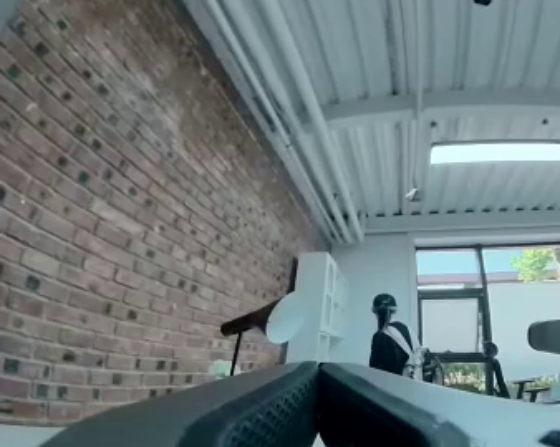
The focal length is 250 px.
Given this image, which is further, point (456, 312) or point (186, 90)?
point (456, 312)

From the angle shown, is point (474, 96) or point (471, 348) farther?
point (471, 348)

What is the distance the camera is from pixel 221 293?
4.237 ft

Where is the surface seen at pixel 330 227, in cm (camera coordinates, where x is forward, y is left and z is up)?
(300.6, -61.4, -4.8)

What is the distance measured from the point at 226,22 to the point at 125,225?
107.0 centimetres

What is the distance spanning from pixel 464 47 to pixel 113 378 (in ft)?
8.265

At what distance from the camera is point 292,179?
2280mm

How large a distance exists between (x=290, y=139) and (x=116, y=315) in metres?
1.582

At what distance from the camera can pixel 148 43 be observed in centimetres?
89.7

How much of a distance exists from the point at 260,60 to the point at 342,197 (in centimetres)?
149.4

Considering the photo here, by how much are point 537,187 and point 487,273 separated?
4.285 ft

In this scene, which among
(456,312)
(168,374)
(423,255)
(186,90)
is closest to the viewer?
(168,374)

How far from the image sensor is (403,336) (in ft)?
4.696

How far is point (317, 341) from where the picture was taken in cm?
175.7

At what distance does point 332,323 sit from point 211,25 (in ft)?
7.719

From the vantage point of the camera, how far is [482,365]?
2.136 m

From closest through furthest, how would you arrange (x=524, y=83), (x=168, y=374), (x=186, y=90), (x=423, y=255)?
(x=168, y=374) → (x=186, y=90) → (x=524, y=83) → (x=423, y=255)

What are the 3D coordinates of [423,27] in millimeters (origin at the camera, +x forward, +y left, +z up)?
(1203, -850, 1263)

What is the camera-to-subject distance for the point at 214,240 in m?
1.282

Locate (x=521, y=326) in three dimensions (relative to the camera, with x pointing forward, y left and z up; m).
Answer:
(2.168, -3.045, -1.303)

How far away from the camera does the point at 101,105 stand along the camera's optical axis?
0.750 meters

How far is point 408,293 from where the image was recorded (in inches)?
107.58

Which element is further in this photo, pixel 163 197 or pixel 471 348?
pixel 471 348
